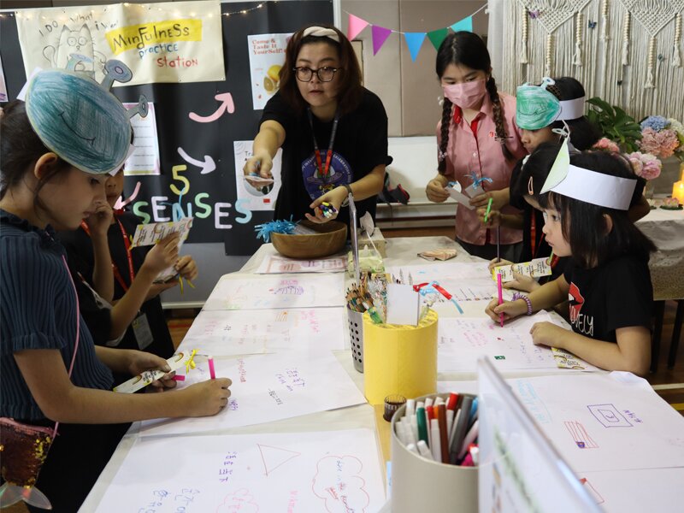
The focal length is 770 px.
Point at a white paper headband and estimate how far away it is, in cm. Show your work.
Location: (588, 184)
Edges: (549, 171), (631, 198)
Size in pixels = √((631 - 549)² + (198 - 171)²) = 86 px
True size ≈ 18.3 cm
Depth = focal length · true size / size in pixels = 770 · 18.3 / 86 = 163.8 cm
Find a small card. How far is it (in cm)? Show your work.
Location: (156, 374)
Edges: (114, 391), (206, 355)
Size in pixels = √((206 - 114)² + (391 - 355)²) = 99 px
True size ≈ 18.6 cm
Depth = focal length · true size / size in pixels = 770 · 18.6 / 99 = 144.7 cm
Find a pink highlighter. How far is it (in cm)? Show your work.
Location: (500, 297)
Edges: (498, 273), (502, 327)
Size in pixels = √((502 - 498)² + (327 - 273)²) = 54 px
True size ≈ 12.2 cm
Depth = focal length · true size / size in pixels = 770 · 12.2 / 54 = 174.0 cm
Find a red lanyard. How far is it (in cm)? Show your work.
Location: (127, 255)
Edges: (114, 216), (131, 282)
Size in pixels = √((131 - 114)² + (282 - 216)²) = 68 px
True size ≈ 17.4 cm
Depth = focal length · true size / size in pixels = 770 · 17.4 / 68 = 197.0 cm
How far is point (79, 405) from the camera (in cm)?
131.1
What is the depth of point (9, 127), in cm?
134.2
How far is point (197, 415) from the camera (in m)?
1.389
